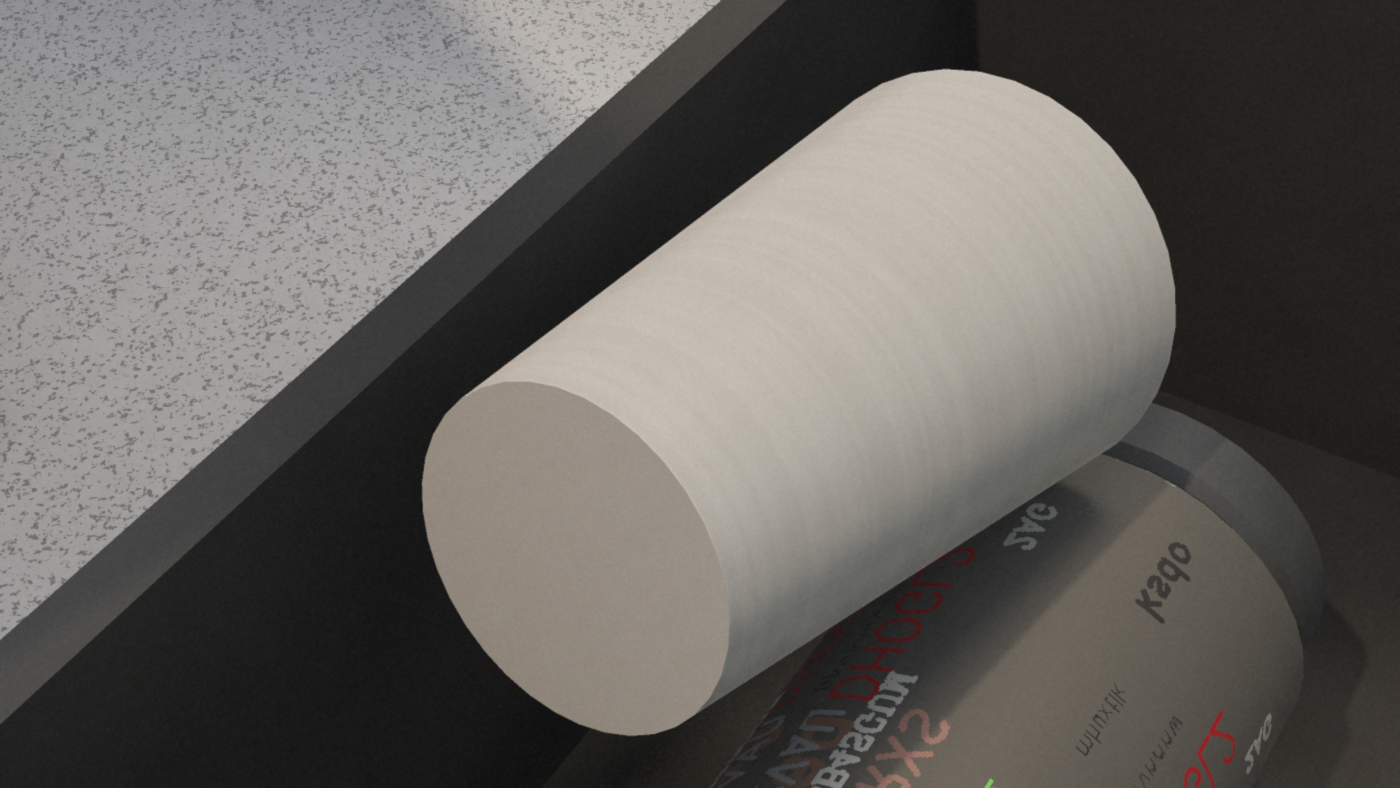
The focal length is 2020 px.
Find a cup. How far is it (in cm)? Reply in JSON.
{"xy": [802, 400], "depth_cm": 24.2}
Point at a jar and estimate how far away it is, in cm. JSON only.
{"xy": [1071, 639], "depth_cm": 29.8}
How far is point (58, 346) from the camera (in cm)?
46.3
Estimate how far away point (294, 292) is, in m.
0.474
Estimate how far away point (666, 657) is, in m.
0.240
